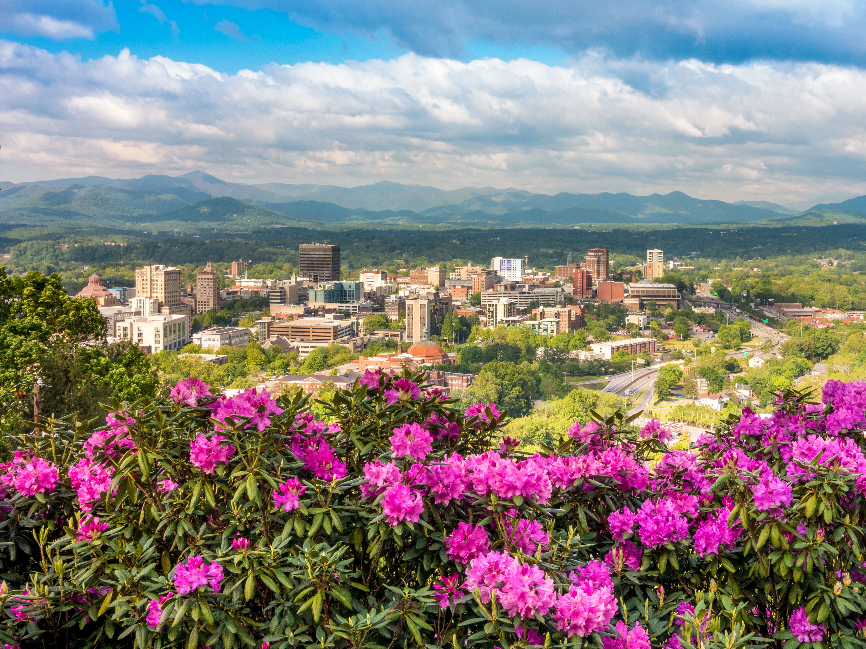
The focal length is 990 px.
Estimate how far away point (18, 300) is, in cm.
400.7
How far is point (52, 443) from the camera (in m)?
2.841
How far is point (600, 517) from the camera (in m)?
2.825
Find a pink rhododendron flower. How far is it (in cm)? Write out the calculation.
Position in the image: (248, 409)
Opposite edges: (211, 411), (281, 409)
Size in the image = √((281 - 211)² + (411 - 409)²) = 70 px
Actual size ≈ 20.0 cm
Depth = focal length × actual size / size in the image = 990 × 20.0 / 70 = 282.9 cm
